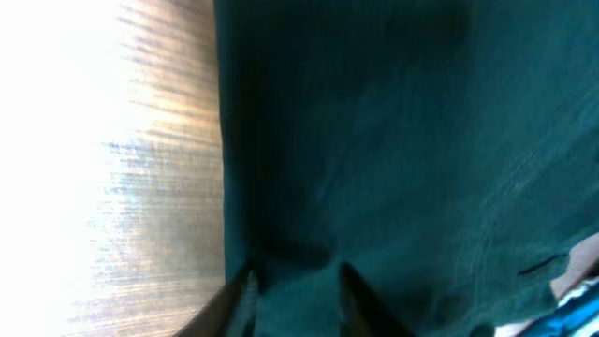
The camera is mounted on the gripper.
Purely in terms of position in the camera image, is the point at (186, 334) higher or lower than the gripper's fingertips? Lower.
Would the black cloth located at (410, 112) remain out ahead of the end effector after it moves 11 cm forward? No.
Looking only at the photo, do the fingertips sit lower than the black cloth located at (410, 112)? Yes.
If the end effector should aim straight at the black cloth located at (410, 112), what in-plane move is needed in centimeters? right 4.7, up 3.7
